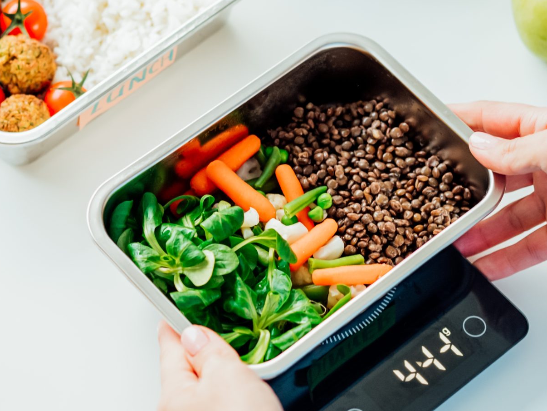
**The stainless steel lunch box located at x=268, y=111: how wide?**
The stainless steel lunch box located at x=268, y=111 measures 15.0 cm across.

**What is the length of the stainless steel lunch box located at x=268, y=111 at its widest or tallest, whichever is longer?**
The estimate for the length of the stainless steel lunch box located at x=268, y=111 is 21.8 cm.

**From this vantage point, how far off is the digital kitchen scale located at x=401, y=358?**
The camera is separated from the digital kitchen scale located at x=401, y=358 by 73.3 cm.

